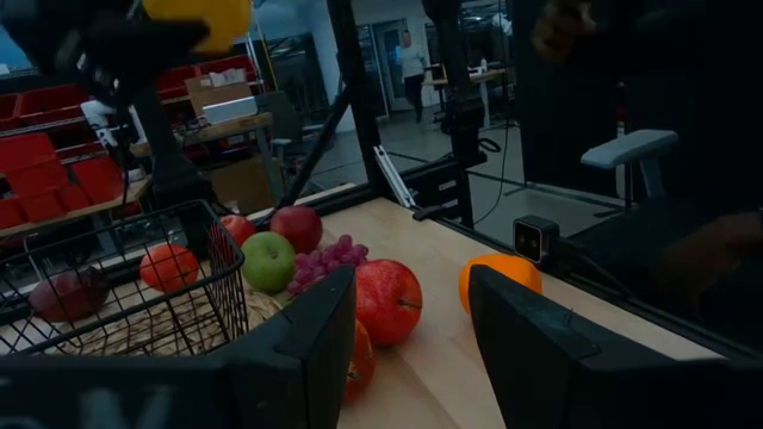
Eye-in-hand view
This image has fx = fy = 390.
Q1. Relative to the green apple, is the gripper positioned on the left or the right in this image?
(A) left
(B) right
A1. (B) right

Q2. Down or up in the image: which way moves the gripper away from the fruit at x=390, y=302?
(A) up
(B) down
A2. (A) up

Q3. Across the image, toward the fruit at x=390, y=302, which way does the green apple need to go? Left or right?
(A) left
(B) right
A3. (B) right

